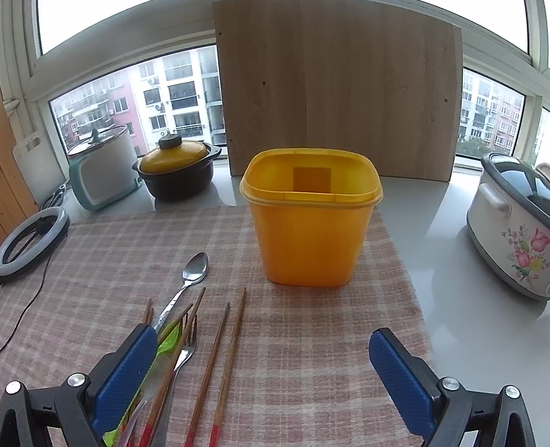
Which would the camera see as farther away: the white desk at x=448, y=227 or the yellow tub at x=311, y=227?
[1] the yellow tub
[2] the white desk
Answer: 2
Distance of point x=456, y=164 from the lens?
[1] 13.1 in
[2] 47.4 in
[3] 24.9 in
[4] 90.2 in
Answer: 3
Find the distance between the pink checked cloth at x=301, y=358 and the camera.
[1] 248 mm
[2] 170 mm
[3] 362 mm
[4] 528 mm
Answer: 1
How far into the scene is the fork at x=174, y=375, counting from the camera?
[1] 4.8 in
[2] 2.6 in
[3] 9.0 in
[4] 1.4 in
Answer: 3
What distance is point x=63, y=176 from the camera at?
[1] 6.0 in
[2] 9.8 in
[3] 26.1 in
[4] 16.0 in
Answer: 3
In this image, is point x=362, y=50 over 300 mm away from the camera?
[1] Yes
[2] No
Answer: 1
